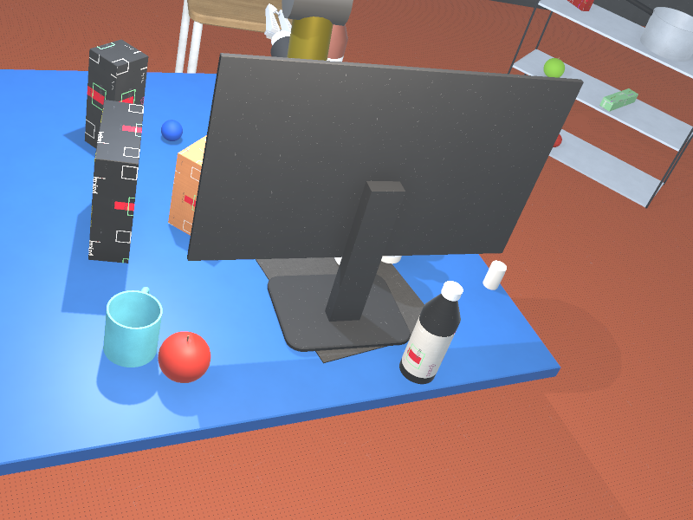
the mug at column 128, row 339 / the cylinder at column 495, row 275 distance: 0.7 meters.
pixel column 452, row 494 / the box at column 115, row 181 distance: 1.2 meters.
the ball at column 171, row 130 / pixel column 413, row 80 distance: 0.7 meters.
